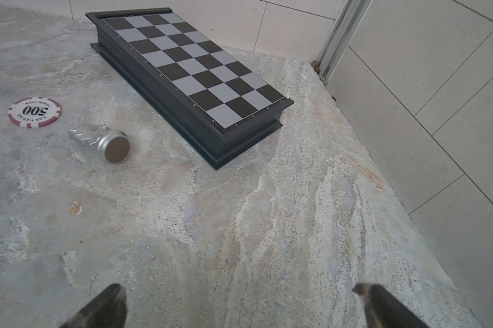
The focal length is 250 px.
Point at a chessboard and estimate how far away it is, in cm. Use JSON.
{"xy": [227, 96], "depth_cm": 27.8}
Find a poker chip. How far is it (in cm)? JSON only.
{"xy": [34, 111], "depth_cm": 24.0}
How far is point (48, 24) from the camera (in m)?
0.345
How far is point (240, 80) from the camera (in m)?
0.306
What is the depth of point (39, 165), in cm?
21.0
